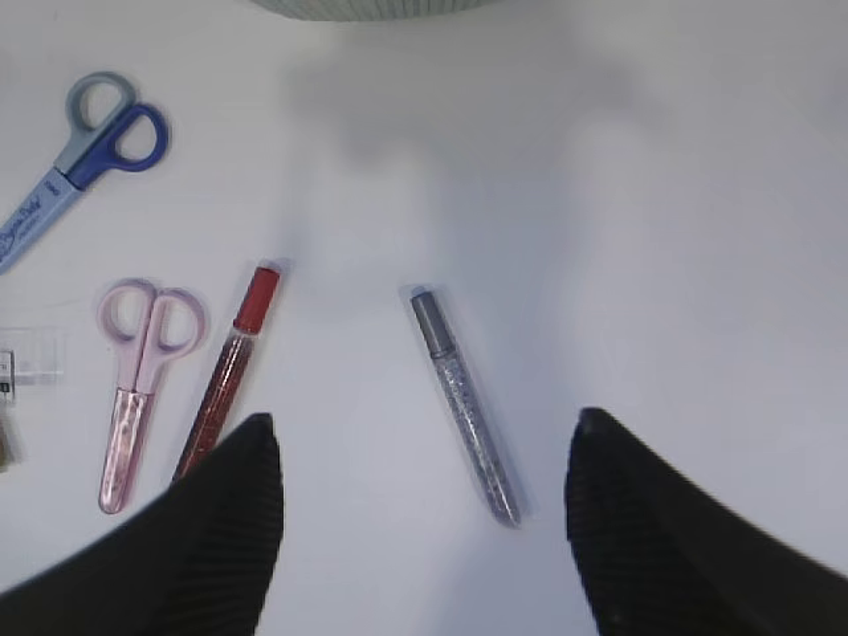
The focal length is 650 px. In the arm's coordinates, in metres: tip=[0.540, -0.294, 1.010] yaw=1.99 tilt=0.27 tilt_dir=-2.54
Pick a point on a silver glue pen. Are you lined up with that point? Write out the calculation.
Silver glue pen: at (463, 403)
Where the gripper would land: (433, 274)
Error right in the image: about 0.015 m
Error up in the image: about -0.064 m
Image right, in the arm's axes = (cos(yaw), sin(yaw)) = (cos(1.99), sin(1.99)) = (-0.407, 0.913)
Image up, in the arm's axes = (-sin(yaw), cos(yaw)) = (-0.913, -0.407)
Move = error right * image right + error up * image up = 0.015 * (-0.407, 0.913) + (-0.064) * (-0.913, -0.407) = (0.052, 0.040) m
New position = tip + move = (0.540, -0.294) + (0.052, 0.040) = (0.592, -0.254) m
Length of the move = sqrt(0.052^2 + 0.040^2) = 0.066 m
Lined up (within 0.02 m)? 0.066 >= 0.02, so no
